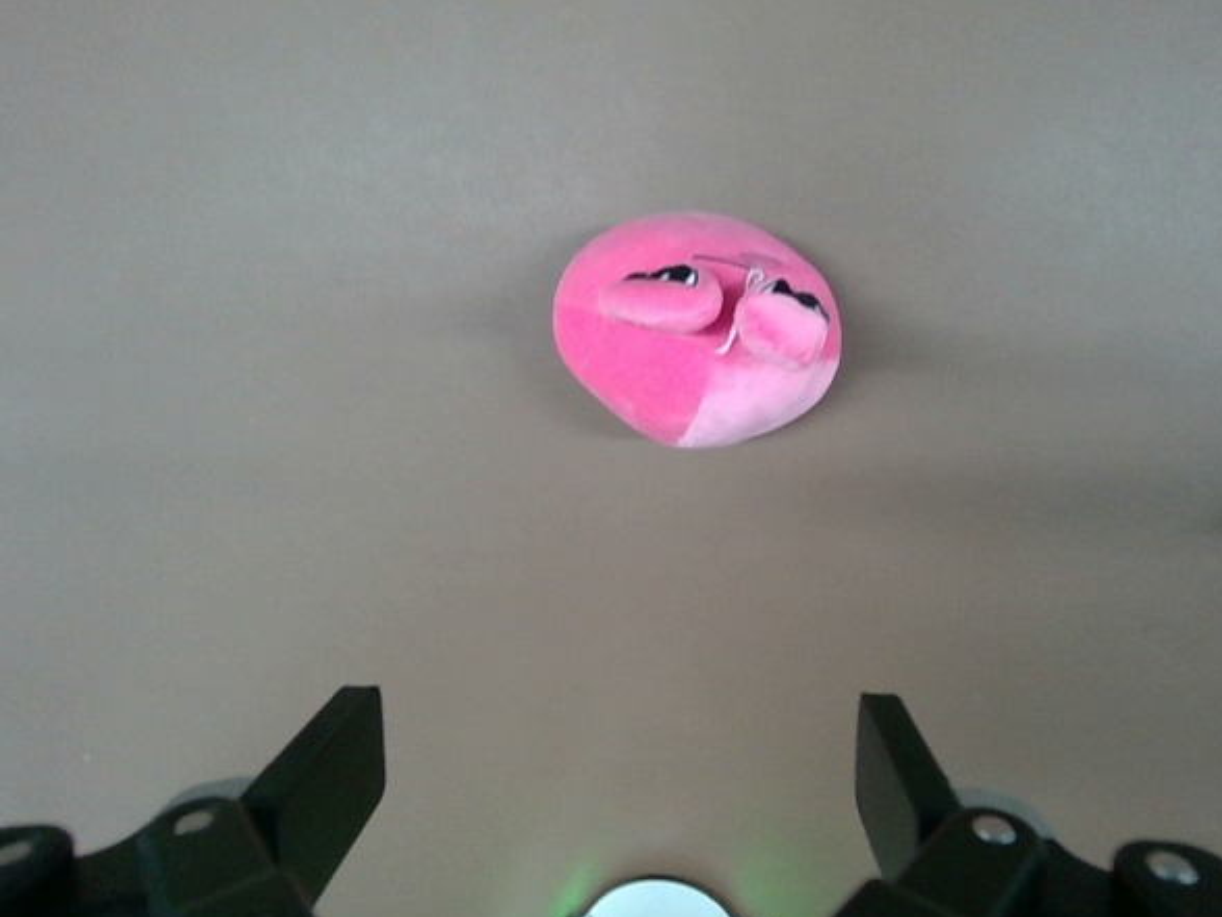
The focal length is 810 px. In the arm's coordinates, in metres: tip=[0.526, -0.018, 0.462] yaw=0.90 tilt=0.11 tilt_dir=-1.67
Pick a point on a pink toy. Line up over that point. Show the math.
Pink toy: pixel (699, 329)
Spot straight below the gripper: (712, 434)
Error right in the picture ≈ 0.003 m
Error up in the picture ≈ 0.080 m
Picture right, in the arm's axes = (cos(yaw), sin(yaw)) = (cos(0.90), sin(0.90)) = (0.622, 0.783)
Picture up, in the arm's axes = (-sin(yaw), cos(yaw)) = (-0.783, 0.622)
Move = error right · picture right + error up · picture up = 0.003 · (0.622, 0.783) + 0.080 · (-0.783, 0.622) = (-0.061, 0.052) m
New position = tip + move = (0.526, -0.018) + (-0.061, 0.052) = (0.465, 0.034) m
Length of the move = √((-0.061)² + 0.052²) = 0.080 m
Lined up before the move (within 0.02 m)? 0.080 ≥ 0.02, so no
